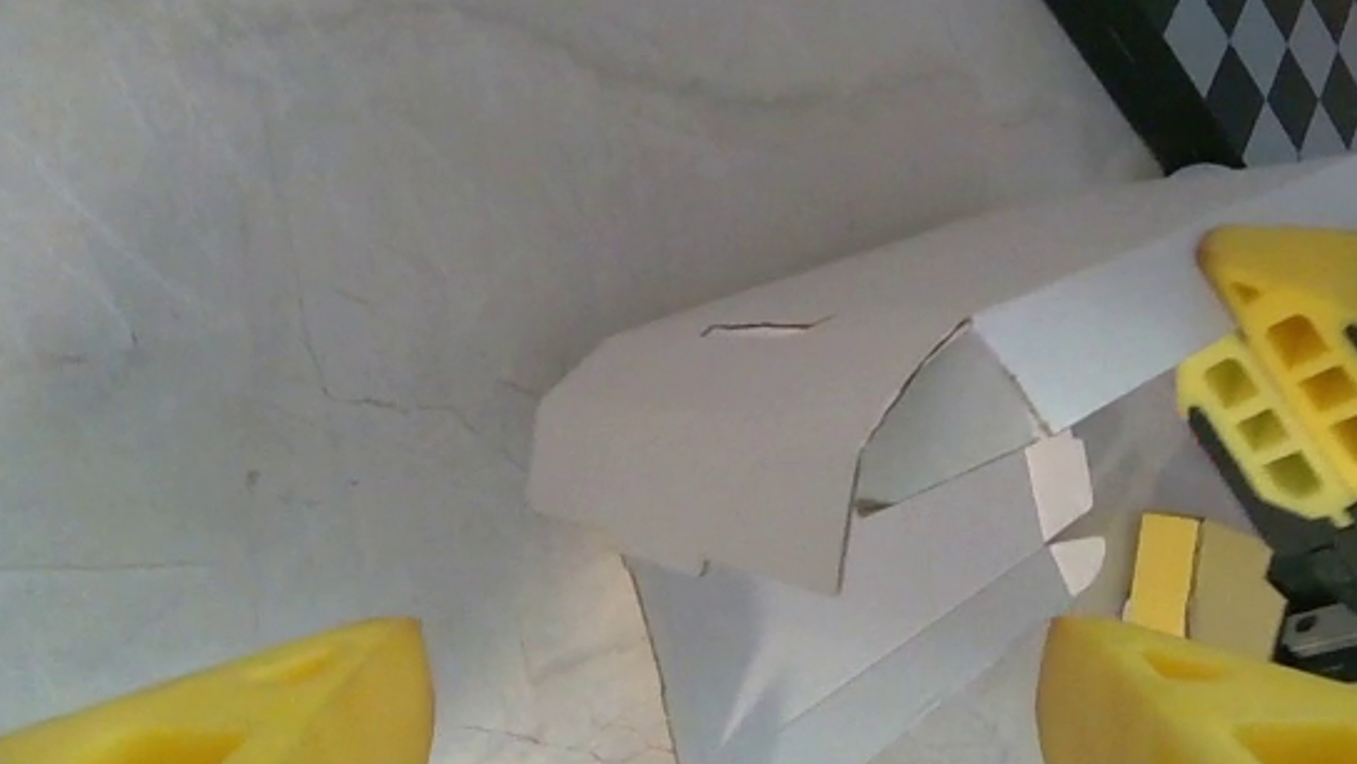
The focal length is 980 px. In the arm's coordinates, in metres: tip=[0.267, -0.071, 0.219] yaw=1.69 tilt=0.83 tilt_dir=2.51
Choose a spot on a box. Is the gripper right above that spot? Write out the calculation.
Box: pixel (821, 490)
Going straight down, the gripper lands at: (270, 508)
Gap right in the picture: about 0.058 m
Gap up in the picture: about 0.010 m
Picture right, in the arm's axes = (cos(yaw), sin(yaw)) = (cos(1.69), sin(1.69)) = (-0.119, 0.993)
Picture up, in the arm's axes = (-sin(yaw), cos(yaw)) = (-0.993, -0.119)
Move = gap right * picture right + gap up * picture up = 0.058 * (-0.119, 0.993) + 0.010 * (-0.993, -0.119) = (-0.017, 0.056) m
New position = tip + move = (0.267, -0.071) + (-0.017, 0.056) = (0.250, -0.015) m
Distance to move = sqrt((-0.017)^2 + 0.056^2) = 0.059 m
Lined up (within 0.02 m)? 0.059 >= 0.02, so no
